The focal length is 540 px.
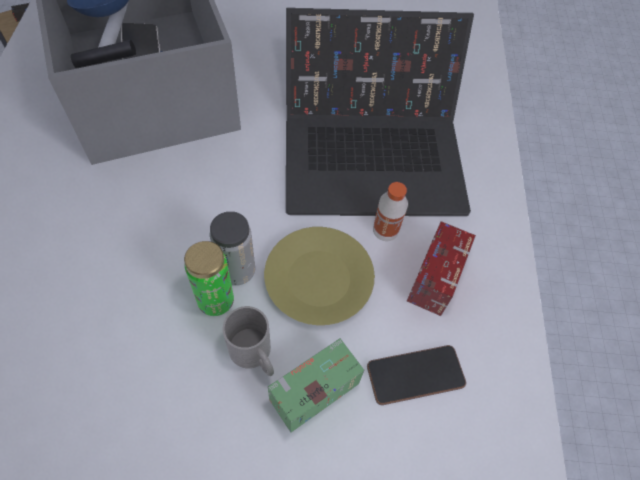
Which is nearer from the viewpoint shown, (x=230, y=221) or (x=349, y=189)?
(x=230, y=221)

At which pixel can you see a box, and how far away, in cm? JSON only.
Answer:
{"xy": [315, 384], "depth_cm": 78.2}

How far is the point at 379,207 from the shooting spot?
937 millimetres

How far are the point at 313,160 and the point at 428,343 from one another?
0.417m

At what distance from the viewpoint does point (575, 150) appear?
238.6cm

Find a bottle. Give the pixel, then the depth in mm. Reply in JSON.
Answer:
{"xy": [390, 212], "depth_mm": 921}

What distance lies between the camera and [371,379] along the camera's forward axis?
0.858 meters

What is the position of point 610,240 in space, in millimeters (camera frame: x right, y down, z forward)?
(1153, 2, 2153)

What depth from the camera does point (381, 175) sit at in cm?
106.1

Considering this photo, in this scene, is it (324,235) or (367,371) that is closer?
(367,371)

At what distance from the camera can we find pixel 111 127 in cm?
99.4

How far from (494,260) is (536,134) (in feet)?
5.428

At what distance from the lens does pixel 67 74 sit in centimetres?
87.2

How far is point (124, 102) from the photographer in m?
0.957

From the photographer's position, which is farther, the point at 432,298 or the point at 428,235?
the point at 428,235

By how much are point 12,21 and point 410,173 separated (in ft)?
6.522

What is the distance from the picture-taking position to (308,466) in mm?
795

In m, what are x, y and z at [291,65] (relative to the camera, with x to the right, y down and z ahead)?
(-0.056, -0.341, 1.059)

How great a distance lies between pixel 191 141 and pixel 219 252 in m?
0.388
